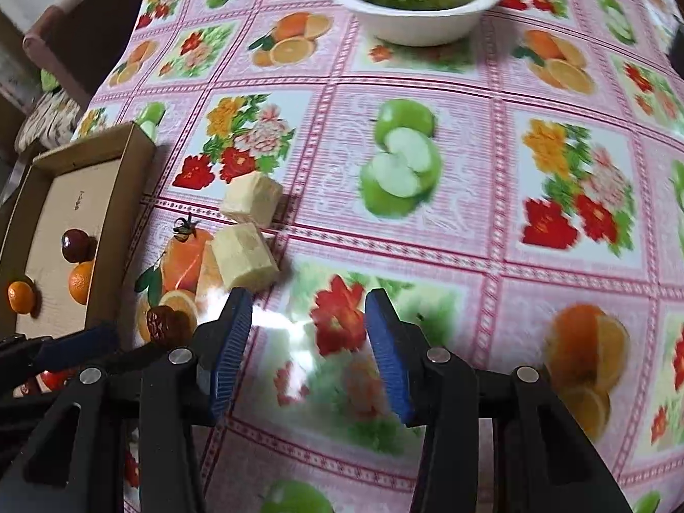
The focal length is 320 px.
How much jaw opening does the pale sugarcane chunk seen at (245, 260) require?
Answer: 3.0 cm.
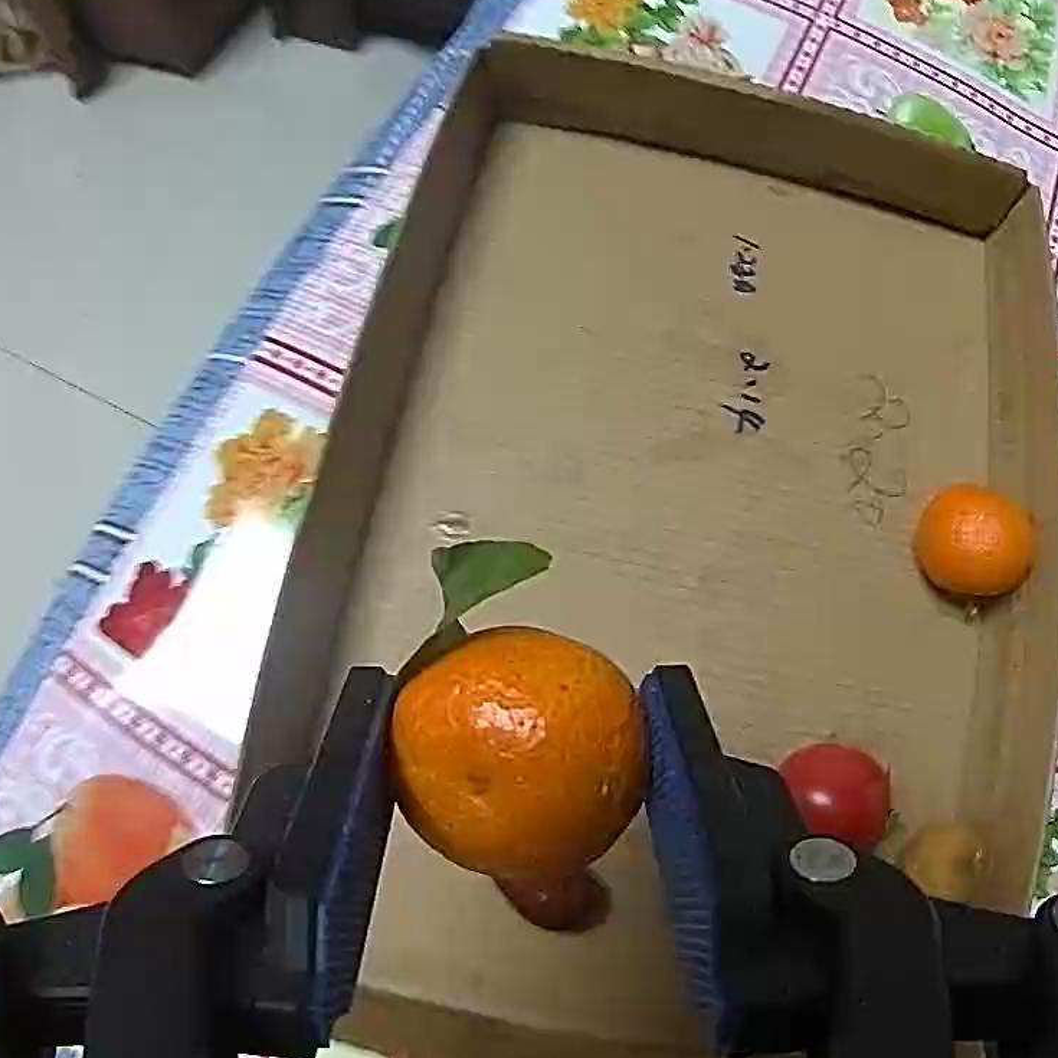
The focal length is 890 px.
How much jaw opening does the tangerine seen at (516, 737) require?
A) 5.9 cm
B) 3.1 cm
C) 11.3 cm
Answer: B
